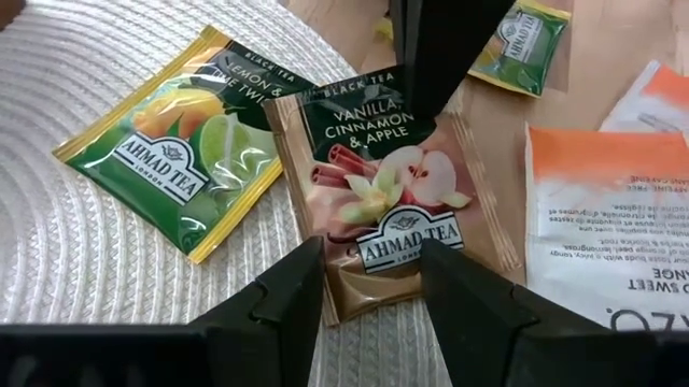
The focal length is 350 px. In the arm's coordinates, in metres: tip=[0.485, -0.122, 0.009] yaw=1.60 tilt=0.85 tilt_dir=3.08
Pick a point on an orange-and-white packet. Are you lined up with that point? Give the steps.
Orange-and-white packet: at (603, 215)
Going straight down, the gripper lands at: (378, 257)
Gap right in the picture ~ 0.074 m
Gap up in the picture ~ 0.014 m
Picture right, in the arm's axes = (cos(yaw), sin(yaw)) = (cos(1.60), sin(1.60)) = (-0.029, 1.000)
Picture up, in the arm's axes = (-sin(yaw), cos(yaw)) = (-1.000, -0.029)
Move = gap right * picture right + gap up * picture up = 0.074 * (-0.029, 1.000) + 0.014 * (-1.000, -0.029) = (-0.016, 0.074) m
Target = tip + move = (0.485, -0.122) + (-0.016, 0.074) = (0.469, -0.048) m
Length of the move = sqrt((-0.016)**2 + 0.074**2) = 0.076 m
Lined up (within 0.02 m)? 0.076 >= 0.02, so no
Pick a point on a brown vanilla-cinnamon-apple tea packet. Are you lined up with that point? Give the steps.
Brown vanilla-cinnamon-apple tea packet: at (389, 204)
Going straight down, the gripper lands at: (378, 257)
Gap right in the picture ~ 0.002 m
Gap up in the picture ~ 0.015 m
Picture right, in the arm's axes = (cos(yaw), sin(yaw)) = (cos(1.60), sin(1.60)) = (-0.029, 1.000)
Picture up, in the arm's axes = (-sin(yaw), cos(yaw)) = (-1.000, -0.029)
Move = gap right * picture right + gap up * picture up = 0.002 * (-0.029, 1.000) + 0.015 * (-1.000, -0.029) = (-0.015, 0.002) m
Target = tip + move = (0.485, -0.122) + (-0.015, 0.002) = (0.470, -0.120) m
Length of the move = sqrt((-0.015)**2 + 0.002**2) = 0.015 m
Lined up (within 0.02 m)? 0.015 < 0.02, so yes
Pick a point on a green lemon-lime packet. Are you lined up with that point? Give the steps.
Green lemon-lime packet: at (184, 140)
Going straight down, the gripper lands at: (378, 257)
Gap right in the picture ~ -0.066 m
Gap up in the picture ~ 0.038 m
Picture right, in the arm's axes = (cos(yaw), sin(yaw)) = (cos(1.60), sin(1.60)) = (-0.029, 1.000)
Picture up, in the arm's axes = (-sin(yaw), cos(yaw)) = (-1.000, -0.029)
Move = gap right * picture right + gap up * picture up = -0.066 * (-0.029, 1.000) + 0.038 * (-1.000, -0.029) = (-0.036, -0.067) m
Target = tip + move = (0.485, -0.122) + (-0.036, -0.067) = (0.449, -0.189) m
Length of the move = sqrt((-0.036)**2 + (-0.067)**2) = 0.076 m
Lined up (within 0.02 m)? 0.076 >= 0.02, so no
